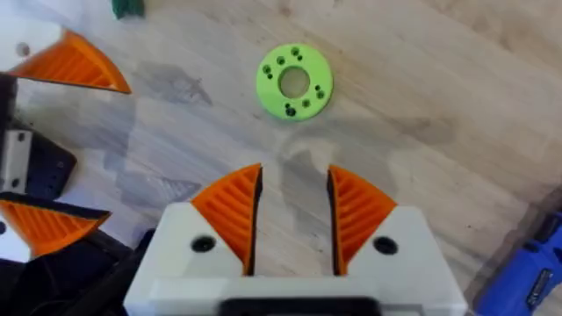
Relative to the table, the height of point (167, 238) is 12 inches.
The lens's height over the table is 16 inches.
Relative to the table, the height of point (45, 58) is 7 inches.
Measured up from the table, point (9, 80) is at 7 inches.
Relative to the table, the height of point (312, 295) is 13 inches.
